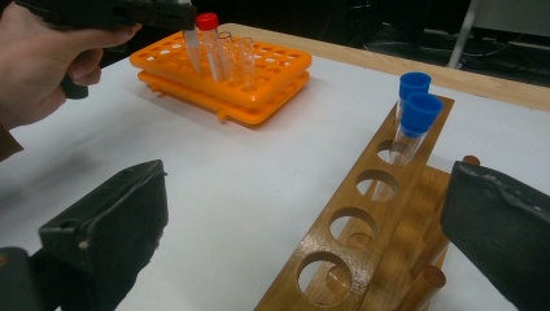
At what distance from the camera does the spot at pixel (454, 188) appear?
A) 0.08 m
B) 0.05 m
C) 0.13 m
A
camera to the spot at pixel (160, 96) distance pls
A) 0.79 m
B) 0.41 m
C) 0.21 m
B
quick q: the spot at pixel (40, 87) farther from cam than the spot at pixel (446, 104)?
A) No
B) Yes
B
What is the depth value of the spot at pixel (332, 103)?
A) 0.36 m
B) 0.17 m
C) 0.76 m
A
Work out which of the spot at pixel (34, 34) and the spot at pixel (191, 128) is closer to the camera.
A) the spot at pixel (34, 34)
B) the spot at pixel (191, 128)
A
